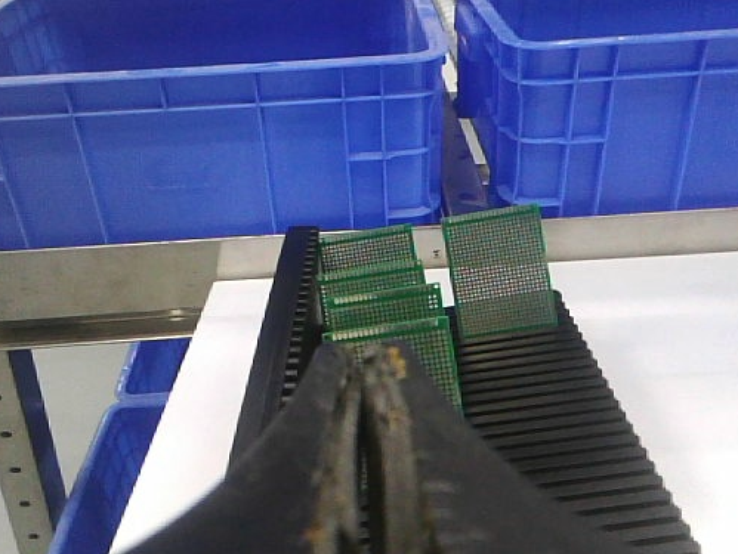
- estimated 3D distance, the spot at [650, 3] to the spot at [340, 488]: 0.84 metres.
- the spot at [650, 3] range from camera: 0.79 metres.
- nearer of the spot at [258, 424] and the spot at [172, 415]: The spot at [258, 424].
